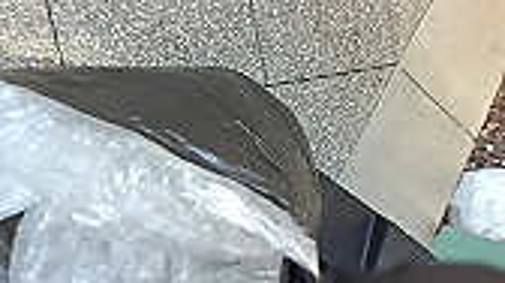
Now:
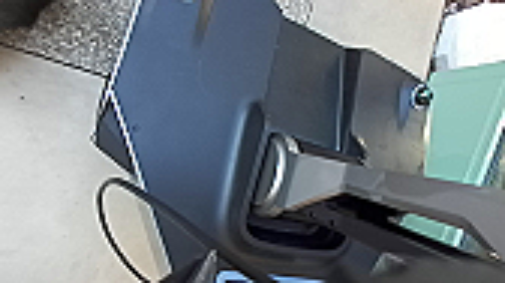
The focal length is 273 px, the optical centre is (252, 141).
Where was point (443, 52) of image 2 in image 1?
[458, 205]
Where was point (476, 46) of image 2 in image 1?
[488, 209]
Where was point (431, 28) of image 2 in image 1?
[450, 182]
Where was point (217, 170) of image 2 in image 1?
out of view
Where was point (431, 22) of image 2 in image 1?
[451, 177]
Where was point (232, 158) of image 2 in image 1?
out of view
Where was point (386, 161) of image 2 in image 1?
out of view
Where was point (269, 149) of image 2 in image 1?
out of view
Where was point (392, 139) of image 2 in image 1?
out of view
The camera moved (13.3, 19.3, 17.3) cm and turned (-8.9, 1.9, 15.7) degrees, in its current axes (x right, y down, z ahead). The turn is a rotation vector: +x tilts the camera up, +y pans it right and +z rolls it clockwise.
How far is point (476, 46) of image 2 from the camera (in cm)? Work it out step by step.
In image 1: (488, 209)
Lens distortion: small
Without the rotation = (488, 209) rotated by (8.9, -1.9, -15.7) degrees = (474, 102)
Shift in y = 102 - 46 = 56 px
Pixels from centre = 102 - 141 = -39 px
Depth = (focal length · move down - pixels from centre · move ahead) / shift = (273 · 19.3 - (-39) · 17.3) / 56 = (5268.9 - (-674.7)) / 56 = 5943.6 / 56 = 106.1 cm
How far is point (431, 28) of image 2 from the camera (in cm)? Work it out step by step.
In image 1: (450, 182)
Lens distortion: small
Without the rotation = (450, 182) rotated by (8.9, -1.9, -15.7) degrees = (435, 87)
Shift in y = 87 - 28 = 59 px
Pixels from centre = 87 - 141 = -54 px
Depth = (focal length · move down - pixels from centre · move ahead) / shift = (273 · 19.3 - (-54) · 17.3) / 59 = (5268.9 - (-934.2)) / 59 = 6203.1 / 59 = 105.1 cm
